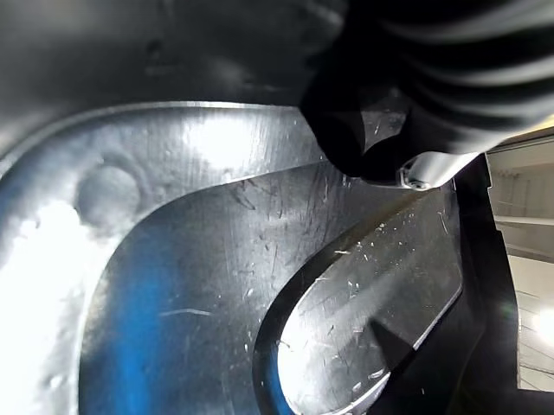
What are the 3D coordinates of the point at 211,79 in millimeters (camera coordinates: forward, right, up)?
(116, -33, 60)

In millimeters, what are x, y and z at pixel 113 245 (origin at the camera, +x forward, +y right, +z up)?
(116, -76, -14)

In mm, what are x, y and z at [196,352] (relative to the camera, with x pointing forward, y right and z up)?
(83, -28, -44)

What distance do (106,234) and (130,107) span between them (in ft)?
0.18

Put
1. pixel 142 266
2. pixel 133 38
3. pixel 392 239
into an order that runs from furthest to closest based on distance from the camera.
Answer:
pixel 392 239 > pixel 142 266 > pixel 133 38

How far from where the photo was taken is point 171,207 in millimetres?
131

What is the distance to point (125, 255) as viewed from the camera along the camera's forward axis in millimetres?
119

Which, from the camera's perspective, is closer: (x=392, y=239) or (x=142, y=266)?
(x=142, y=266)

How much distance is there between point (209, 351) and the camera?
92 millimetres

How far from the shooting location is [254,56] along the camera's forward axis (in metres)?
0.09

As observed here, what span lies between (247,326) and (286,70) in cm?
11.7

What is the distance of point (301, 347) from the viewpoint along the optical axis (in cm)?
12.7

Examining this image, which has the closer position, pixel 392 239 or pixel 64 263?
pixel 64 263

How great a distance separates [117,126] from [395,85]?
0.12 m

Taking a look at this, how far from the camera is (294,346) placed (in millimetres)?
126

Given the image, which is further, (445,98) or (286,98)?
(286,98)

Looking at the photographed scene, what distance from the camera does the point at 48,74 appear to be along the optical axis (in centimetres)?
5.5

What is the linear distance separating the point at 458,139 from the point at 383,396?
0.587ft

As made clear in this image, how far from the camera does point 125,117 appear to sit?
0.11 metres

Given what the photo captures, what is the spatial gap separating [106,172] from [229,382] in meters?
0.12

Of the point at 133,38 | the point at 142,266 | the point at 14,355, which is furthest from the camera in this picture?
the point at 142,266

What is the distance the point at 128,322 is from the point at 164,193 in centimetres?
7.2

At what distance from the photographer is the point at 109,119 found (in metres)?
0.10
